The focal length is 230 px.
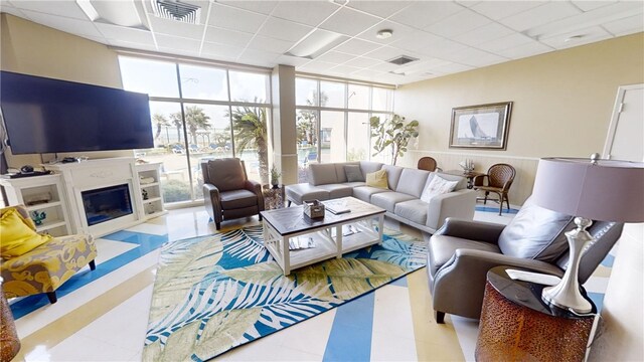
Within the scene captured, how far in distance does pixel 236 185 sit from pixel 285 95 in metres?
2.01

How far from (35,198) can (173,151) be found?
1.73 metres

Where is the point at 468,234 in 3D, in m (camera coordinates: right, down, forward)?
(1.27, 0.47, 2.03)

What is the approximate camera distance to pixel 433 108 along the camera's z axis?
548 cm

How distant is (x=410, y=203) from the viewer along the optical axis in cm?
321

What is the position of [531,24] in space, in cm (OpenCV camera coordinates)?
(248, -185, 277)

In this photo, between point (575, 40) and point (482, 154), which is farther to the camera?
point (482, 154)

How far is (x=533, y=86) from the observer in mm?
3939

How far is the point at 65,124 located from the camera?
2.75 meters

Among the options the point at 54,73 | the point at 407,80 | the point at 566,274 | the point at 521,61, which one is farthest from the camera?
the point at 407,80

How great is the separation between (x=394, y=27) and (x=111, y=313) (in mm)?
3954

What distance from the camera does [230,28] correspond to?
2910 millimetres

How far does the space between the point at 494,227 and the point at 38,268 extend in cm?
361

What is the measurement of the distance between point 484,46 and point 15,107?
19.0 feet

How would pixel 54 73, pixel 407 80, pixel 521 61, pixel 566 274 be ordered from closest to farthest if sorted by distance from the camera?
pixel 566 274 → pixel 54 73 → pixel 521 61 → pixel 407 80

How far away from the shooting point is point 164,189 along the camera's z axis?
13.6ft

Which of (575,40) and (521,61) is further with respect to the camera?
(521,61)

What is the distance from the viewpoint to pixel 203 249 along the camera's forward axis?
2.70m

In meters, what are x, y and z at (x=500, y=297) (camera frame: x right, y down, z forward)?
(0.89, 0.58, 1.17)

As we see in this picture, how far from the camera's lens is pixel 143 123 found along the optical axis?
341 centimetres

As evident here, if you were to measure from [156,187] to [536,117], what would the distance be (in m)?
6.48

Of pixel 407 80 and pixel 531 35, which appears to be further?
pixel 407 80

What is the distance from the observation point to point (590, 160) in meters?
1.12
